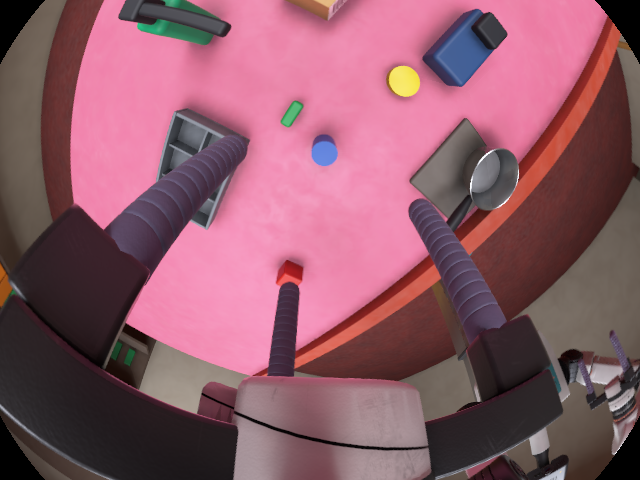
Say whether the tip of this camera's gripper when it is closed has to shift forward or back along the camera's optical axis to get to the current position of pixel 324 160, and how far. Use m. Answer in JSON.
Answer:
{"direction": "forward", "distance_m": 0.147}

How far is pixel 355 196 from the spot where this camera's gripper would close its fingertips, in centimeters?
25.5

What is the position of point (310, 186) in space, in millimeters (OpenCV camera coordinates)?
(-16, -91, 367)

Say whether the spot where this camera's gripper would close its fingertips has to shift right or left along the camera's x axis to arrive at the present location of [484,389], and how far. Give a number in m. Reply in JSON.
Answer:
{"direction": "right", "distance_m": 0.057}

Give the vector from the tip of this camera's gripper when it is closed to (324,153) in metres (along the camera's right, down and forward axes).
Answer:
(0.009, -0.103, 0.140)

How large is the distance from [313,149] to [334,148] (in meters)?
0.028

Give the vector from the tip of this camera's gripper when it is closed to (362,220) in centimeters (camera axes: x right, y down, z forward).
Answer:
(8.3, -2.4, 26.9)

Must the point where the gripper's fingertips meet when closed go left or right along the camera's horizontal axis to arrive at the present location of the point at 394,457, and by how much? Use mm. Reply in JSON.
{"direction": "right", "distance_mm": 16}

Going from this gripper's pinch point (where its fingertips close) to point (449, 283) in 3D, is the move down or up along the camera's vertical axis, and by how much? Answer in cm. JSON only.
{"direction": "down", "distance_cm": 3.1}

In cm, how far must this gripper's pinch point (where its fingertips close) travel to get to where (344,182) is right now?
24.1

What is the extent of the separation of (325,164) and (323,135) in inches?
2.09

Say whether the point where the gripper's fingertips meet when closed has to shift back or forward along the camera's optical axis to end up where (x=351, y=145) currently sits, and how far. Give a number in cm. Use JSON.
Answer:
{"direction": "forward", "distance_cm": 18.1}

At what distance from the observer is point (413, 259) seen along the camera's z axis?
18.67 inches

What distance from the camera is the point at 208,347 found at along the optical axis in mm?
820

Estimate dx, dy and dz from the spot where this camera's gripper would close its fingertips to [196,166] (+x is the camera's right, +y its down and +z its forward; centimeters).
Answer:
(-3.9, -1.2, -7.8)

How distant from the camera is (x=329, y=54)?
0.233 metres

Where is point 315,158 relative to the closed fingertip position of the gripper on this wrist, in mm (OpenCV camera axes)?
(-3, -98, 145)

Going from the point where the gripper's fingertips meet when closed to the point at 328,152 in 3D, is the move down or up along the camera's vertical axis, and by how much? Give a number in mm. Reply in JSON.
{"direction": "up", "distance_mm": 105}

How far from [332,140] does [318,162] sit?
0.042m

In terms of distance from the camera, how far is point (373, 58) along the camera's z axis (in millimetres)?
234
